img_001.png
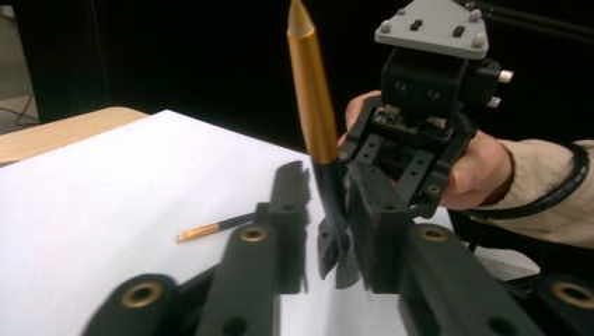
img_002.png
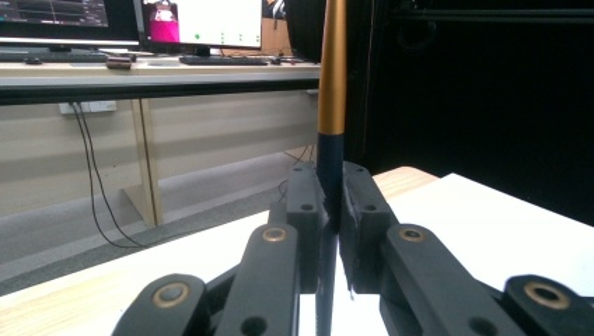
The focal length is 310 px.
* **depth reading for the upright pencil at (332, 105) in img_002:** 9 cm
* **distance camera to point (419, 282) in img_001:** 6 cm
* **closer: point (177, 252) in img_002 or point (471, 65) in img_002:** point (177, 252) in img_002
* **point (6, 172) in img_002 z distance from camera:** 101 cm
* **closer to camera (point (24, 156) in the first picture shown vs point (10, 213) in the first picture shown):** point (10, 213) in the first picture shown
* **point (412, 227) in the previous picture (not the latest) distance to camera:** 7 cm
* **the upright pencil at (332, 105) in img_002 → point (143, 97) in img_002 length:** 93 cm
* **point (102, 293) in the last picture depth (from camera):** 30 cm
